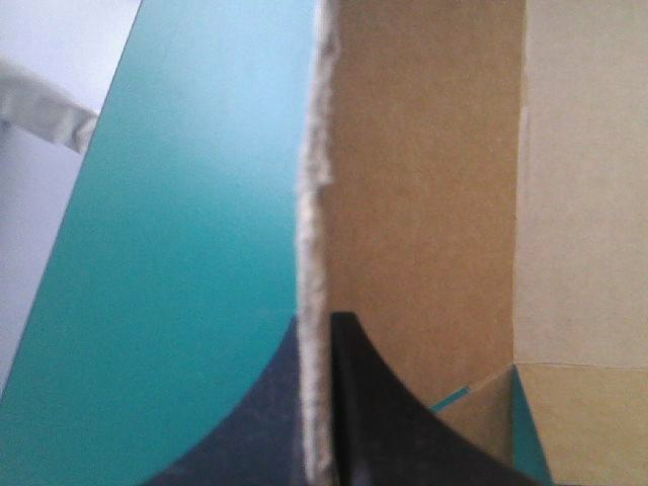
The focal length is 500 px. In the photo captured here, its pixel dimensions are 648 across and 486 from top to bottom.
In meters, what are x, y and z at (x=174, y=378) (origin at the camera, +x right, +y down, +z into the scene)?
(-0.125, 0.138, 0.434)

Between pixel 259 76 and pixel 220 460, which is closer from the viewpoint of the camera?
pixel 220 460

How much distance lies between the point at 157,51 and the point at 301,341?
0.436 metres

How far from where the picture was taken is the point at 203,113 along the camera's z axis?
439 millimetres

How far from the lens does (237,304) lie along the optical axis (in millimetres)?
412

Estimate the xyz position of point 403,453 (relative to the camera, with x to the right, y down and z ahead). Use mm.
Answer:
(11, 30, 64)

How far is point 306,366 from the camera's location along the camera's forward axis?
91mm

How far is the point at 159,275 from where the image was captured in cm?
44.9

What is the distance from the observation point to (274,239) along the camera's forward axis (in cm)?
39.9

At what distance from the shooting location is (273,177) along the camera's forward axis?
0.402 m

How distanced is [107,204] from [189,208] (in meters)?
0.103

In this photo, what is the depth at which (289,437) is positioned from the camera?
0.227 ft

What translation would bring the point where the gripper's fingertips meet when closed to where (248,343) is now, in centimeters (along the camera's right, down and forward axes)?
(-5.9, 7.0, 28.6)

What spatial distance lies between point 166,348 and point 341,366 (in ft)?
1.262

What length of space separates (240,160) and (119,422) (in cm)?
26.0

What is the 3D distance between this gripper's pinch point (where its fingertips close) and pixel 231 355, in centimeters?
31.2

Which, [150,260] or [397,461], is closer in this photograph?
[397,461]

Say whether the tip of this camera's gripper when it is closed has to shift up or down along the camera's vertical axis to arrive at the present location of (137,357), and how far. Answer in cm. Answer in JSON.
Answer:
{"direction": "down", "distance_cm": 9.4}

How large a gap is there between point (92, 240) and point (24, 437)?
215 mm

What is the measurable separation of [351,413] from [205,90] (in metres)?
0.404

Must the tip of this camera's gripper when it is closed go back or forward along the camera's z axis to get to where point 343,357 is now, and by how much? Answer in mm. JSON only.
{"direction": "back", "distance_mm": 27}

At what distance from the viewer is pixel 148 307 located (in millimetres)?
452

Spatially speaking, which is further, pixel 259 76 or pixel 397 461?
pixel 259 76

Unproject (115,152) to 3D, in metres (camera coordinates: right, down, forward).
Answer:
(-0.196, -0.063, 0.484)

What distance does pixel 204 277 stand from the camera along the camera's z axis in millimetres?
428
